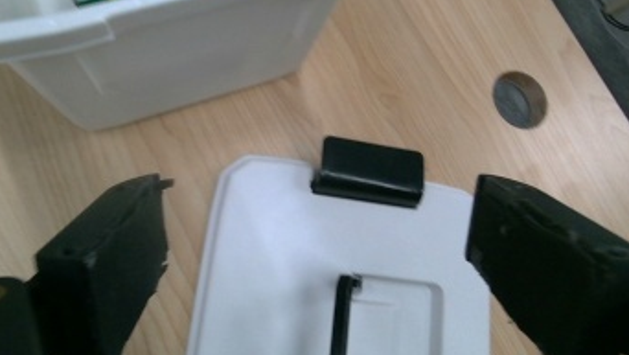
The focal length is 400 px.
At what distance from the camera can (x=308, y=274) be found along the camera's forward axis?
231mm

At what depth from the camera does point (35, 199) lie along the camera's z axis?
22.6 cm

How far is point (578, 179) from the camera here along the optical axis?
327 millimetres

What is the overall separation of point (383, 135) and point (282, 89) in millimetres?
79

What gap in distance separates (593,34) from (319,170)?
140.2 centimetres

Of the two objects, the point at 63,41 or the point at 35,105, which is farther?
the point at 35,105

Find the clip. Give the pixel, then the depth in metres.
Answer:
[368,170], 0.242 metres

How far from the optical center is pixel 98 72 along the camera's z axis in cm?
16.6

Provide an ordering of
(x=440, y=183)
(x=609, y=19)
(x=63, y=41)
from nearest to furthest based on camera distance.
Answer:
(x=63, y=41), (x=440, y=183), (x=609, y=19)

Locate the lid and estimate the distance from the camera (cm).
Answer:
(282, 265), 22.8 cm

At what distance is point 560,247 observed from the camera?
7.2cm

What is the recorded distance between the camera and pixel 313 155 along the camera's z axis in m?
0.275

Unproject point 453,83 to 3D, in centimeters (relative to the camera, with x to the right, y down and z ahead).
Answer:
(10.7, -7.3, 31.7)

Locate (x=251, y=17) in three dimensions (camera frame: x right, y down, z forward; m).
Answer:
(-0.029, -0.072, 0.178)

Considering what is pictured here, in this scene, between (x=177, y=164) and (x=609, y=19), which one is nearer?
(x=177, y=164)

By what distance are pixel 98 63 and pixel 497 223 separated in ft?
0.516

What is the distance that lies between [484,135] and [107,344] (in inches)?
11.92

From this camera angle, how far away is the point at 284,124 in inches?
10.82

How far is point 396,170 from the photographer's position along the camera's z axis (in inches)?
9.69

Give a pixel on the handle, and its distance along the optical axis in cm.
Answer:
(341,332), 19.7 cm
